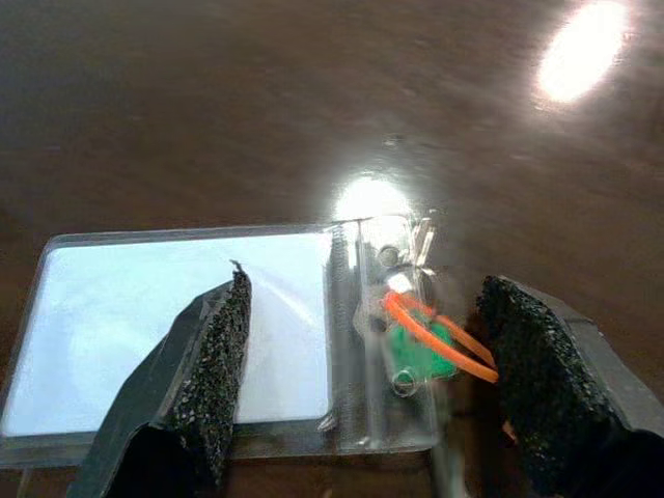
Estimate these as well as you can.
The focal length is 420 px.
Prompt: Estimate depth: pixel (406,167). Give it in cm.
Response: 14.1 cm

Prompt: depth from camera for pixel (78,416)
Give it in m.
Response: 0.100 m

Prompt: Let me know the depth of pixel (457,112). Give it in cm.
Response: 15.2 cm

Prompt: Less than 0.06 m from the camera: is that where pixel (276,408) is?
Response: No

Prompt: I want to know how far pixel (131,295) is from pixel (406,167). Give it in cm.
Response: 9.6 cm

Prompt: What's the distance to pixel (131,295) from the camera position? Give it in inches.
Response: 4.5 in

